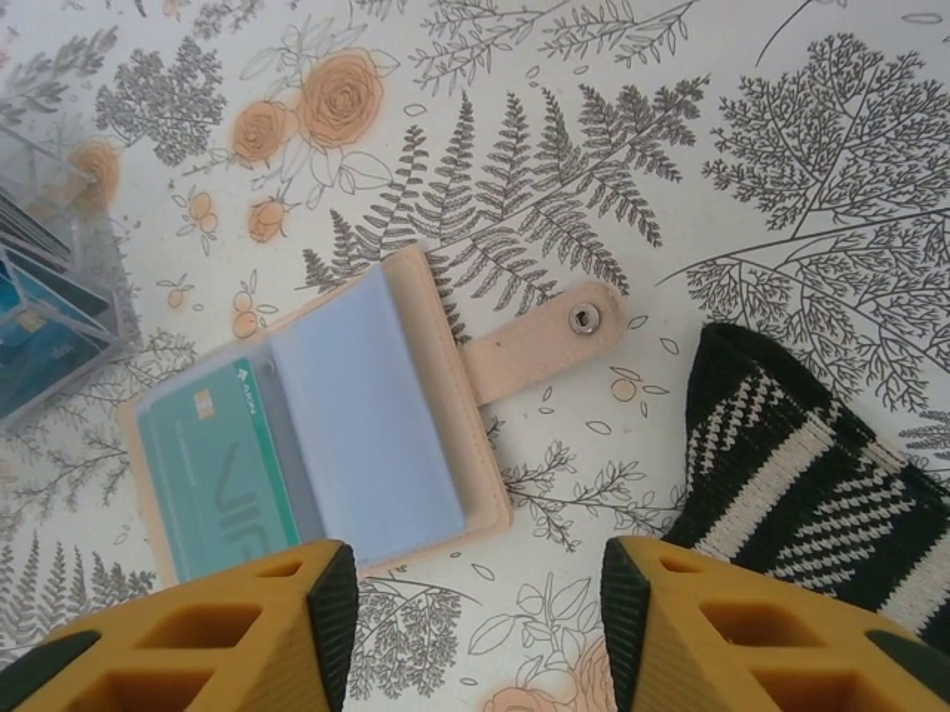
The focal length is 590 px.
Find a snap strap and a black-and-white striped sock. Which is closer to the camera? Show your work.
Snap strap: at (542, 338), depth ≈ 19.2 cm
Black-and-white striped sock: at (831, 475), depth ≈ 15.0 cm
Depths: 15.0 < 19.2
Answer: black-and-white striped sock
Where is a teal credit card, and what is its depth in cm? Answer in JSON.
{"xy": [215, 467], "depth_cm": 22.8}
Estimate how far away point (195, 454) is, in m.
0.231
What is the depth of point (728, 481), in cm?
15.4
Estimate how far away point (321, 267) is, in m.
0.231
